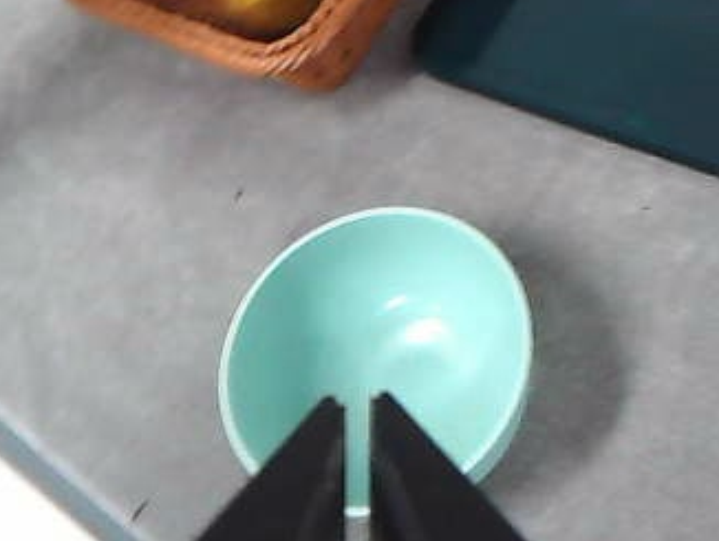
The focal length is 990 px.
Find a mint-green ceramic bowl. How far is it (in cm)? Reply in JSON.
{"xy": [395, 301], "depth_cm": 40.9}
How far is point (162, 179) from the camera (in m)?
0.520
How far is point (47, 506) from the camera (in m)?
0.447
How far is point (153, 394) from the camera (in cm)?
45.3
